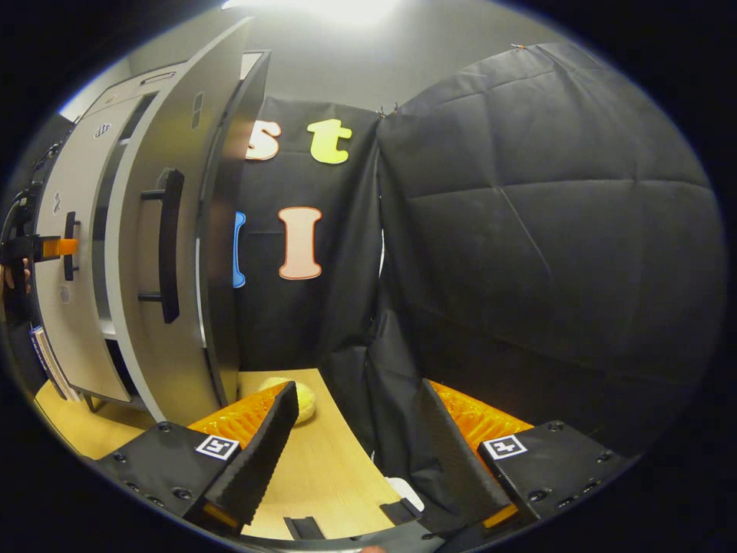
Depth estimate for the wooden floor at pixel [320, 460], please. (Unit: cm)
41.0 cm.
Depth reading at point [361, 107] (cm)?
98.8 cm.
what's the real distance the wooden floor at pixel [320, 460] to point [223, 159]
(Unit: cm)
74.2 cm.
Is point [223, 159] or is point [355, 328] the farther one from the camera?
Point [355, 328].
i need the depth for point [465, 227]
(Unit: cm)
56.8 cm.
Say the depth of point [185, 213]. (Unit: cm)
27.1 cm.
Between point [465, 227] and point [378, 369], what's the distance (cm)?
72.1 cm.
